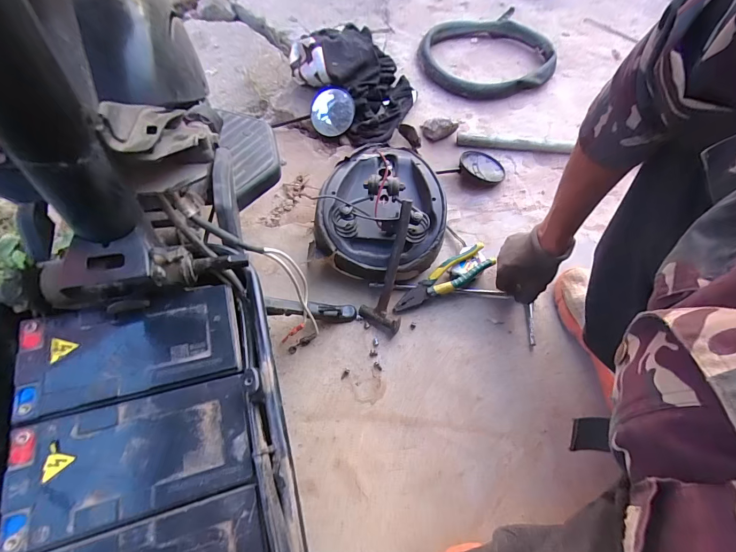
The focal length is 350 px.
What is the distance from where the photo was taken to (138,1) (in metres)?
0.42

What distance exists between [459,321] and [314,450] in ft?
1.02

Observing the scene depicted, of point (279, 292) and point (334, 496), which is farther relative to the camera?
point (279, 292)

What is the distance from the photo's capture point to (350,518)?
1.552 feet

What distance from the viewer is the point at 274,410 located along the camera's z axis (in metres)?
0.34

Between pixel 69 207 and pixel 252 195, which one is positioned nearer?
pixel 69 207

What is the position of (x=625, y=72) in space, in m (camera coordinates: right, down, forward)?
(0.254, -0.200, 0.335)

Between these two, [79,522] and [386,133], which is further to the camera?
[386,133]

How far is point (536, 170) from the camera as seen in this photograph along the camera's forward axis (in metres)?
0.75

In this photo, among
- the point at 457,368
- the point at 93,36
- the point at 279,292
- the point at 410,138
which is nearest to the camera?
the point at 93,36

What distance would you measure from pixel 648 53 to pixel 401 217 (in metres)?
0.35

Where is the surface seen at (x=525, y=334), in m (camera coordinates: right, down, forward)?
(0.271, 0.100, 0.583)

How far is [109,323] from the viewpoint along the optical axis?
35.0 cm

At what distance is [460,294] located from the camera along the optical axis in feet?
2.02

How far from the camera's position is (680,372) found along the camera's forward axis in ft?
0.53

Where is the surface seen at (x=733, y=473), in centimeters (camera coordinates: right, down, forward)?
(14.5, 7.8, 13.0)

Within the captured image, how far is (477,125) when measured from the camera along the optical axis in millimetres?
809

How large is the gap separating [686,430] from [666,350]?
0.05m

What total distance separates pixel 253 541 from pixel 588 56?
1.20 metres

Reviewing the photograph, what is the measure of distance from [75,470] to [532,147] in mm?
890

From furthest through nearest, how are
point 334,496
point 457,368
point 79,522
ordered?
point 457,368
point 334,496
point 79,522

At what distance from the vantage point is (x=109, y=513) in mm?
284

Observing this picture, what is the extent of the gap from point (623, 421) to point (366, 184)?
18.84 inches
